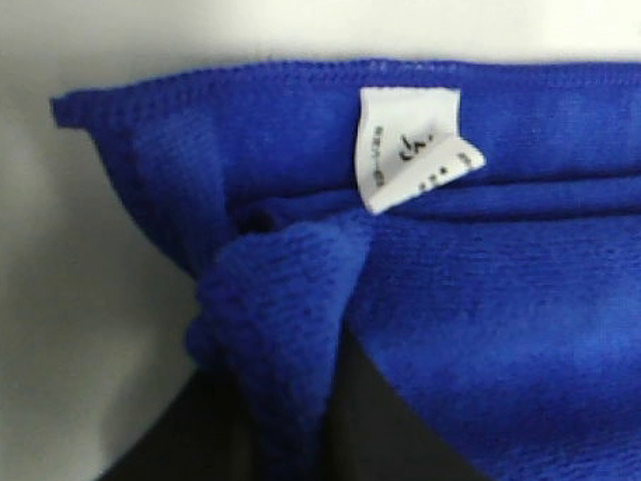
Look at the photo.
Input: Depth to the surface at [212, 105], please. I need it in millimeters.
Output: 127 millimeters, roughly.
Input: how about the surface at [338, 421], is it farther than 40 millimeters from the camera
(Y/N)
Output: Y.
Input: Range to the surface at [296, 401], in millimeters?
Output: About 91 millimeters from the camera.
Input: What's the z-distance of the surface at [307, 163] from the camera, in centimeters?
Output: About 13.9 centimeters from the camera.
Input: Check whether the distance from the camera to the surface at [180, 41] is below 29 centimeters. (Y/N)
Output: Y.
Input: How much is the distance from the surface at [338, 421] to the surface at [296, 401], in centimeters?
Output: 0.8 centimeters or so.
